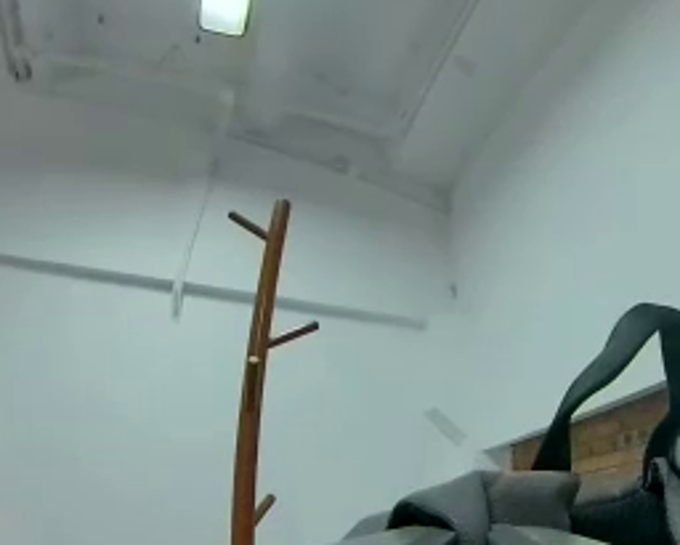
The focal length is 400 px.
1. Determine whether point 442,232 is located at a distance greater than 1.8 metres from the camera. Yes or no?
Yes
2. Determine whether point 423,54 is located at a distance greater than 4.1 metres from the camera. Yes or no?
No
3. Determine whether point 351,208 is located at a distance greater than 1 metre from the camera. Yes or no?
Yes
4. Determine whether point 126,447 is located at a distance greater than 3.8 metres from the camera. Yes or no?
No
5. Determine whether point 399,115 is located at a distance greater than 1 metre from the camera. Yes or no?
Yes
6. Determine whether point 399,3 is located at a distance greater than 1 metre from the camera. Yes or no?
Yes
7. how far away is point 620,402 from the camera in this shot
[m]
About 1.02 metres
